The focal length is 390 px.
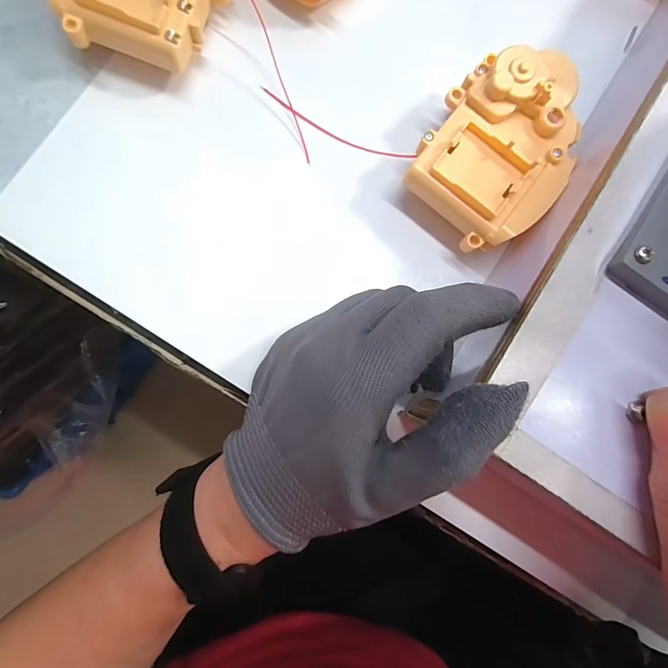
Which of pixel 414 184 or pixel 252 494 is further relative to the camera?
pixel 414 184

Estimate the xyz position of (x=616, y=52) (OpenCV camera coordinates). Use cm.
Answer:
(17.7, -17.6, 24.5)

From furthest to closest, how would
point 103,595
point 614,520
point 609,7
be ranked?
point 609,7 → point 103,595 → point 614,520

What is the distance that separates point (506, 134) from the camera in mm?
204

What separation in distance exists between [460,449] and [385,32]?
242 mm

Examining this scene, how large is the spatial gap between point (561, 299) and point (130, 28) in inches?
9.02

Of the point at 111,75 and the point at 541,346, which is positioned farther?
the point at 111,75

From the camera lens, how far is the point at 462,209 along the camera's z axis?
0.197 metres

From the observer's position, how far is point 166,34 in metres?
0.188

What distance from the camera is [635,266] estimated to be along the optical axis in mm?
145

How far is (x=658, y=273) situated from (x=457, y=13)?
20.4 centimetres

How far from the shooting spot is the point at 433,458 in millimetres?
130

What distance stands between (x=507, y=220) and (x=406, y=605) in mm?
335

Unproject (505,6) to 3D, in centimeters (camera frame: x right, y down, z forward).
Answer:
(10.7, -20.6, 24.6)

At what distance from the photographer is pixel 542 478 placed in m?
0.144

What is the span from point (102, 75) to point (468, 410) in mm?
251

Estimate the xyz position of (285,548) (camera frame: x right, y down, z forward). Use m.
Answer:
(-0.020, 0.089, 0.163)

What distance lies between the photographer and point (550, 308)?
0.150 metres

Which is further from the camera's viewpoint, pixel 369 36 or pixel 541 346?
pixel 369 36

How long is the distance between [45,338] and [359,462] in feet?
1.236

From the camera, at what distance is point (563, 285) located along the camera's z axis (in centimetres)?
15.3

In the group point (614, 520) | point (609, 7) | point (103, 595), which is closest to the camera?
point (614, 520)

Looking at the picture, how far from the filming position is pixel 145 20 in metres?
0.183
